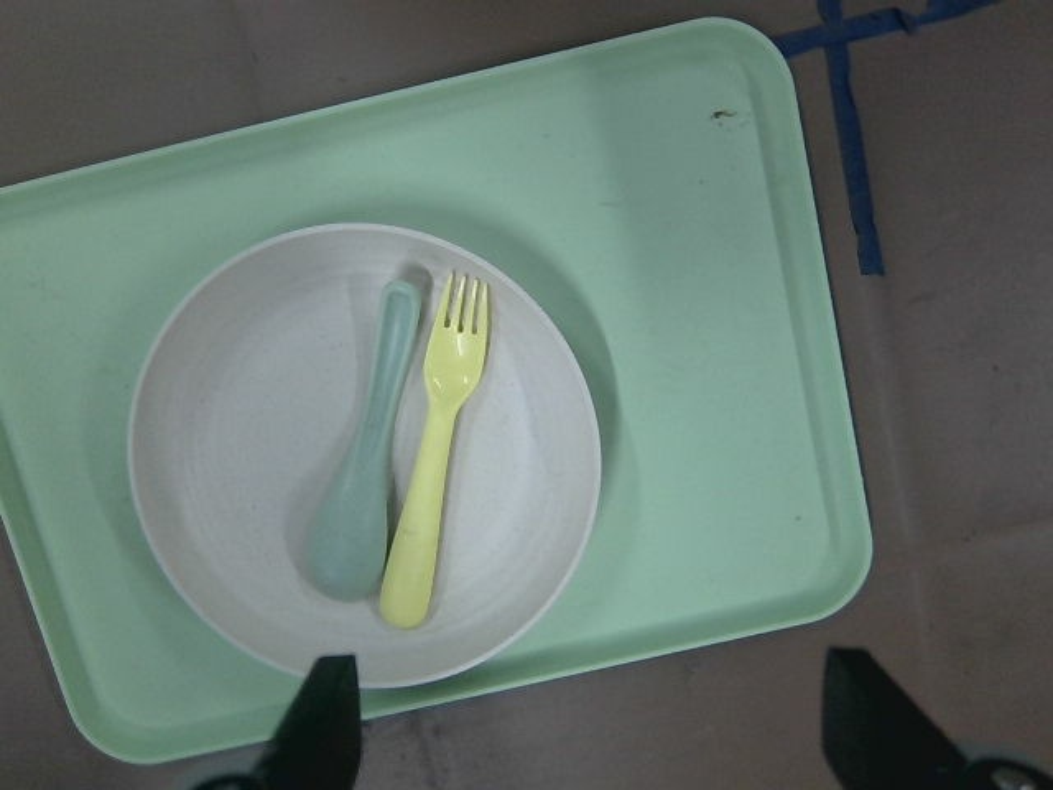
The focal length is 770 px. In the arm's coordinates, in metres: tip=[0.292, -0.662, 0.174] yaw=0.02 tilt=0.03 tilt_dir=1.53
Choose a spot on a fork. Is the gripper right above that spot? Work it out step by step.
Fork: at (454, 357)
Going straight down, the gripper lands at: (557, 491)
Error right in the image ≈ -0.043 m
Error up in the image ≈ 0.061 m
Image right, in the arm's axes = (cos(yaw), sin(yaw)) = (cos(0.02), sin(0.02)) = (1.000, 0.020)
Image up, in the arm's axes = (-sin(yaw), cos(yaw)) = (-0.020, 1.000)
Move = error right × image right + error up × image up = -0.043 × (1.000, 0.020) + 0.061 × (-0.020, 1.000) = (-0.044, 0.060) m
Target = tip + move = (0.292, -0.662) + (-0.044, 0.060) = (0.248, -0.602) m
Distance to move = √((-0.044)² + 0.060²) = 0.074 m
Lined up (within 0.02 m)? 0.074 ≥ 0.02, so no
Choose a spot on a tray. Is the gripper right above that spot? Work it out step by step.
Tray: at (627, 173)
Going straight down, the gripper lands at: (557, 491)
Error right in the image ≈ 0.031 m
Error up in the image ≈ 0.135 m
Image right, in the arm's axes = (cos(yaw), sin(yaw)) = (cos(0.02), sin(0.02)) = (1.000, 0.020)
Image up, in the arm's axes = (-sin(yaw), cos(yaw)) = (-0.020, 1.000)
Move = error right × image right + error up × image up = 0.031 × (1.000, 0.020) + 0.135 × (-0.020, 1.000) = (0.028, 0.136) m
Target = tip + move = (0.292, -0.662) + (0.028, 0.136) = (0.320, -0.526) m
Distance to move = √(0.028² + 0.136²) = 0.139 m
Lined up (within 0.02 m)? 0.139 ≥ 0.02, so no
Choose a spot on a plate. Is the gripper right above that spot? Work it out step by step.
Plate: at (250, 394)
Going straight down, the gripper lands at: (557, 491)
Error right in the image ≈ -0.130 m
Error up in the image ≈ 0.047 m
Image right, in the arm's axes = (cos(yaw), sin(yaw)) = (cos(0.02), sin(0.02)) = (1.000, 0.020)
Image up, in the arm's axes = (-sin(yaw), cos(yaw)) = (-0.020, 1.000)
Move = error right × image right + error up × image up = -0.130 × (1.000, 0.020) + 0.047 × (-0.020, 1.000) = (-0.131, 0.044) m
Target = tip + move = (0.292, -0.662) + (-0.131, 0.044) = (0.161, -0.618) m
Distance to move = √((-0.131)² + 0.044²) = 0.138 m
Lined up (within 0.02 m)? 0.138 ≥ 0.02, so no
